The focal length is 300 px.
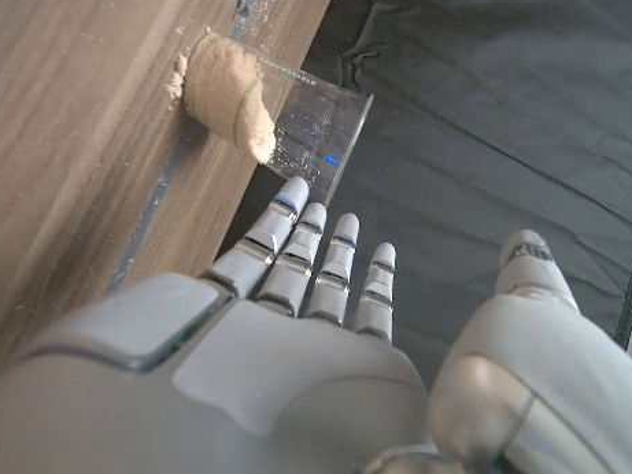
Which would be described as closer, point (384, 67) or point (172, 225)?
point (172, 225)

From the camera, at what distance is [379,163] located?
557 millimetres

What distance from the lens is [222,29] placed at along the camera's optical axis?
257mm

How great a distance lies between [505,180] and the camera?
0.574 m

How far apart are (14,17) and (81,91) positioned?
1.43 inches

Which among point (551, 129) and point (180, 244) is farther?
point (551, 129)

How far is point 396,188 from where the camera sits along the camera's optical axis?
55.6 cm

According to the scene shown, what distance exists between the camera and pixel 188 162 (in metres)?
0.291

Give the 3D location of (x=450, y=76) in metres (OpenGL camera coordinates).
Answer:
(0.274, 0.300, -0.591)

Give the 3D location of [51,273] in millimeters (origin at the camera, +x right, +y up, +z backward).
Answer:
(-139, -19, -187)

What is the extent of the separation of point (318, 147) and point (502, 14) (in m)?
0.671

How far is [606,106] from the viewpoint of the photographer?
617mm

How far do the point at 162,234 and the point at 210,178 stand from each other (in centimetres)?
8.6

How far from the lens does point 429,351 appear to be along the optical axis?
54.6 centimetres

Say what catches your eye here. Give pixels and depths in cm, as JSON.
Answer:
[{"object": "sugar", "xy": [233, 100], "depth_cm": 22.7}]

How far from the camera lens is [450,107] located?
22.70 inches

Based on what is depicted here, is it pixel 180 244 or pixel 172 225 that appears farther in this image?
pixel 180 244

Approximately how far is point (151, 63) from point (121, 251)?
12.2cm
